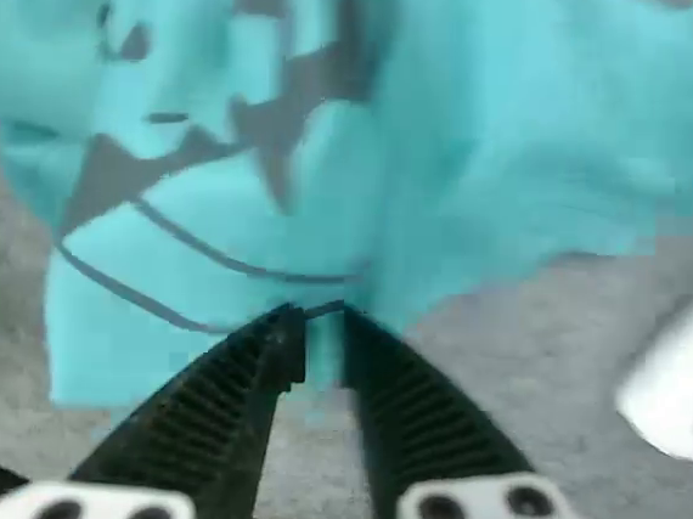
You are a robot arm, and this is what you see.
(1) Tell me how far into the scene pixel 489,367 sits, measured from the camera. (Unit: meters) Return JSON.
Solution: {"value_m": 0.219}
(2) the depth at pixel 187,479? (Unit: meters) Return JSON.
Solution: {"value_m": 0.084}
(3) Determine whether pixel 658,108 or pixel 116,498 is closer to the camera. Return JSON.
Solution: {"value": "pixel 116,498"}
(4) Depth-wise, which is further back, pixel 649,169 or pixel 95,417? Return JSON.
Solution: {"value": "pixel 95,417"}
(5) please estimate depth for pixel 484,230
(Unit: meters) Return JSON.
Solution: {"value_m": 0.172}
(6) Based on this photo, what's the distance between pixel 95,417 and pixel 658,108? (Unit: meters) Return JSON.
Solution: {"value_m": 0.241}
